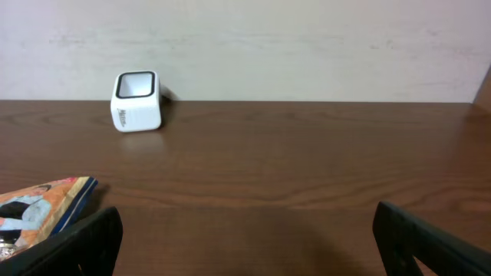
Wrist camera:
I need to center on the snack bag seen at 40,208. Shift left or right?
Left
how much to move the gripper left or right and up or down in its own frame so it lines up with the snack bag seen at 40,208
20.5 cm to the left, then 9.7 cm down
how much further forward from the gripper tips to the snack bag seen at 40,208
12.3 cm
